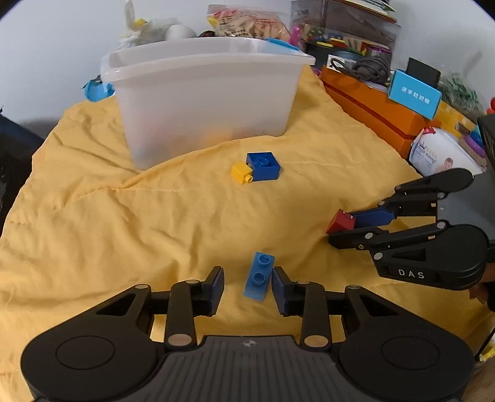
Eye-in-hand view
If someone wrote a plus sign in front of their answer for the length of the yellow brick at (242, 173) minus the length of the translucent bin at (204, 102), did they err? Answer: yes
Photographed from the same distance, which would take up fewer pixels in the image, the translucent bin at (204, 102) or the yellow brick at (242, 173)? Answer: the yellow brick
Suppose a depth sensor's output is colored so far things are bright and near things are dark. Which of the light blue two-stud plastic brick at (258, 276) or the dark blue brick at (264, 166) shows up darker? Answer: the light blue two-stud plastic brick
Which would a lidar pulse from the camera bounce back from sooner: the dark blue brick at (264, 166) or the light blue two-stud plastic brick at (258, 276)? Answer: the light blue two-stud plastic brick
